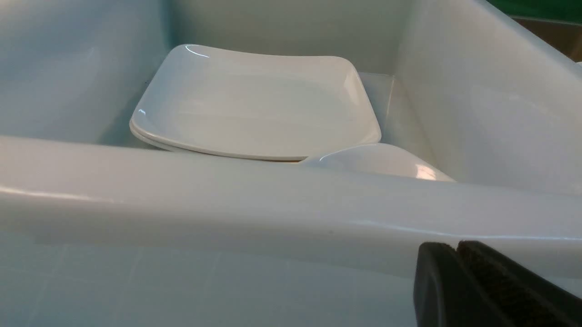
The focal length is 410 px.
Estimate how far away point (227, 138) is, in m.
0.390
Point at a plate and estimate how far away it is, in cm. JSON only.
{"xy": [233, 103], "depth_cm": 43.7}
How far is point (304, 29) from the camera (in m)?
0.557
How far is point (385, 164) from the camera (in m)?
0.321
